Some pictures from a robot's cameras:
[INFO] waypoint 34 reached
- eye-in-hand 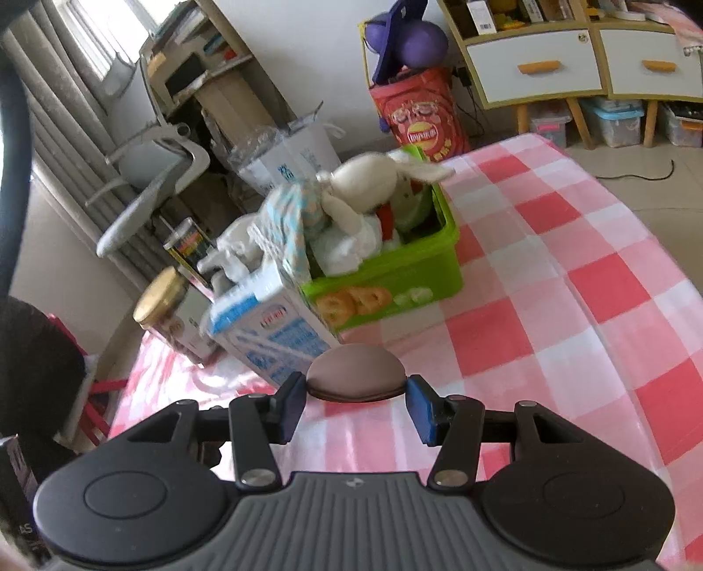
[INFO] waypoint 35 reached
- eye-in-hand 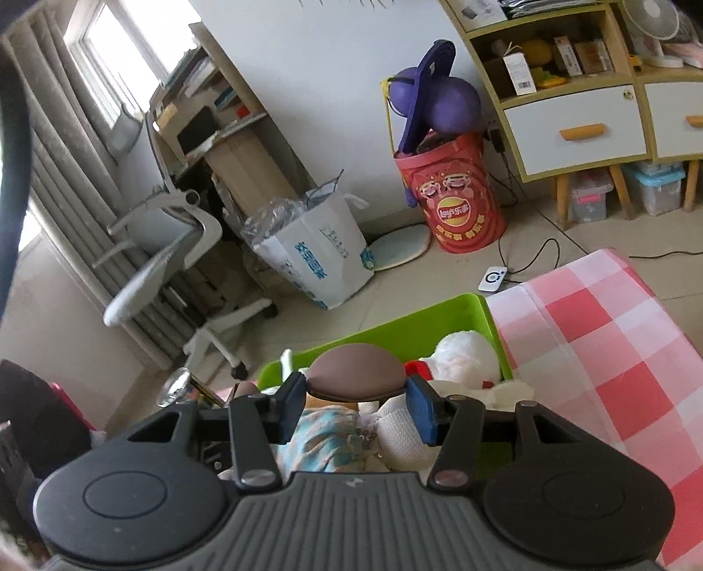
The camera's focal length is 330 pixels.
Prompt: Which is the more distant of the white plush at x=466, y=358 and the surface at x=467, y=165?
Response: The surface at x=467, y=165

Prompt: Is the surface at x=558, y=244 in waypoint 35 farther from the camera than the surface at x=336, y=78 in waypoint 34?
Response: No

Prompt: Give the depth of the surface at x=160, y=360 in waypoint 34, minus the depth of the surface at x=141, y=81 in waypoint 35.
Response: -75.9 cm

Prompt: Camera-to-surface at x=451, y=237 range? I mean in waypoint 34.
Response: About 21.9 cm

